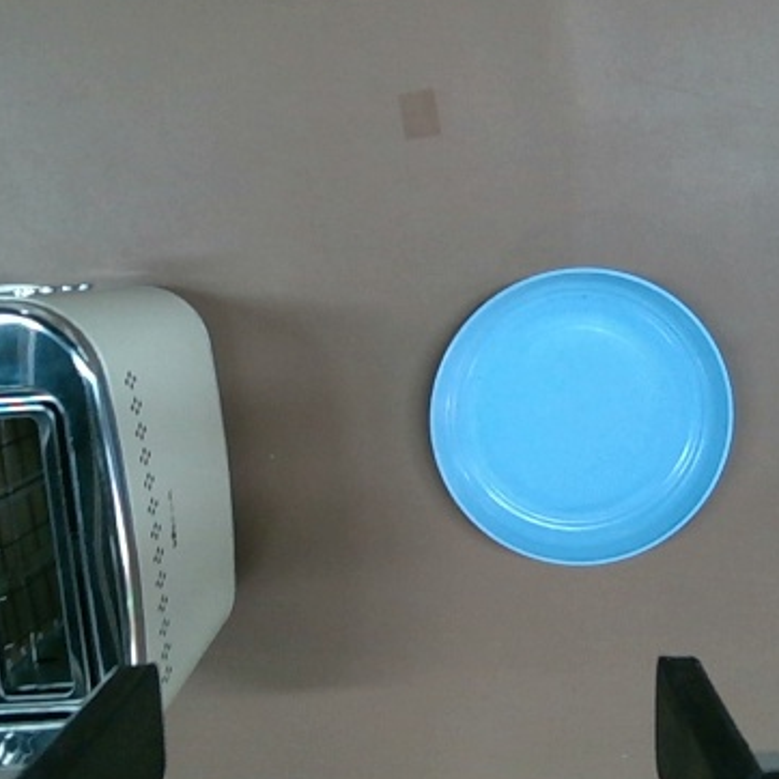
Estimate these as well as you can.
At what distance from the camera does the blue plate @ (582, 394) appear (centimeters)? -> About 56.0cm.
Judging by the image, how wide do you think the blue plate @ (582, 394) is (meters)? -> About 0.200m.
